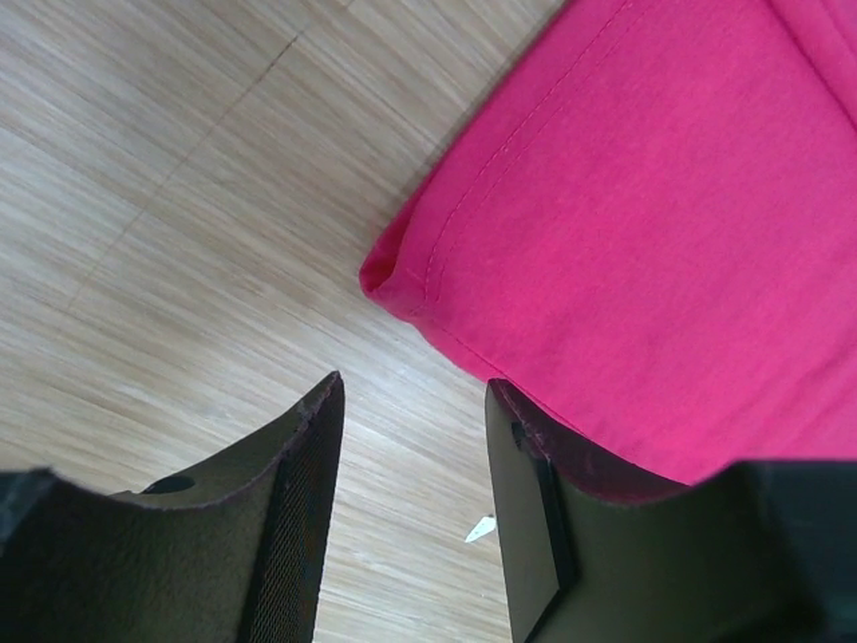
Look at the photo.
If the small white scrap located at (486, 525) were picked up and set down at the pink cloth located at (630, 247), it would have traveled across the image to the right.
Vertical direction in the photo, the pink cloth located at (630, 247) to the small white scrap located at (486, 525): down.
